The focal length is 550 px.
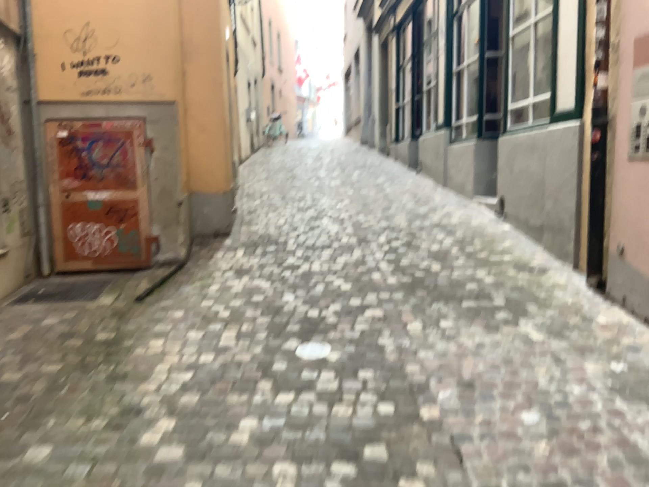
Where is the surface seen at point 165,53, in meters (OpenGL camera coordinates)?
(-1.31, 1.62, -4.64)

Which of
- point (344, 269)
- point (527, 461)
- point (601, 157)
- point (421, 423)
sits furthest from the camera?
point (344, 269)

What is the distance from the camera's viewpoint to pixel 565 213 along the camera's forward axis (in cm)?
434

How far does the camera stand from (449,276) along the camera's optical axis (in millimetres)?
4328

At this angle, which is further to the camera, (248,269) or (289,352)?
(248,269)

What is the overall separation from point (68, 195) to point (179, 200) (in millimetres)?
924

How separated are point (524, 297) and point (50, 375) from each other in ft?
9.94

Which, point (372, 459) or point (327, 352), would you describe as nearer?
point (372, 459)

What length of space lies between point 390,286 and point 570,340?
4.42 ft

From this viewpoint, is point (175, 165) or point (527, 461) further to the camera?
point (175, 165)

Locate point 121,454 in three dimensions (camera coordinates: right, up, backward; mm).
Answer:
(-775, -825, -2148)

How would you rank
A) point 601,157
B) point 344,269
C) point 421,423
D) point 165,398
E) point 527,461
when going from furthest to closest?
point 344,269 → point 601,157 → point 165,398 → point 421,423 → point 527,461

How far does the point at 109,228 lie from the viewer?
4.77 meters

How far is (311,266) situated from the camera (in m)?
4.61

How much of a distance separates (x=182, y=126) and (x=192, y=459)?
3.33 metres

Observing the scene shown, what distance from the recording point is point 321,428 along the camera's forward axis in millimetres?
2350

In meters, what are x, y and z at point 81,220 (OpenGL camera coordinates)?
(-2.05, 0.20, -4.72)

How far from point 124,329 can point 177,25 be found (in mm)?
2687

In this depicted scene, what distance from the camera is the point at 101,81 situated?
4.60 metres

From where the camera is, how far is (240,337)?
10.6ft

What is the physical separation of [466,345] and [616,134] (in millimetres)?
1783

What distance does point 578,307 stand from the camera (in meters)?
3.68

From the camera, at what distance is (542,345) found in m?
3.13
